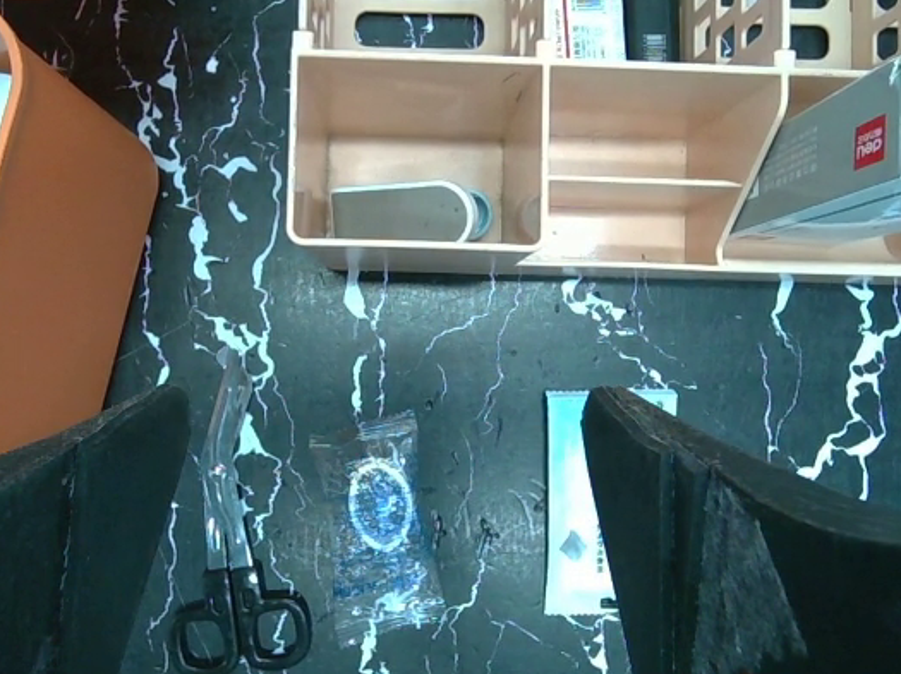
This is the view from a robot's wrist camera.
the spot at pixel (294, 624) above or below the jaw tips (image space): below
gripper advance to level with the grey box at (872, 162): 6.6 cm
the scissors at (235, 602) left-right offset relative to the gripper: left: 7.5 cm
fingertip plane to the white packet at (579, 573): 2.2 cm
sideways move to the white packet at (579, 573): right: 8.0 cm
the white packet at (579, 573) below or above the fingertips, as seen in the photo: below
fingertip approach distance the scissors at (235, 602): 1.3 cm
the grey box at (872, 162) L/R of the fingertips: right
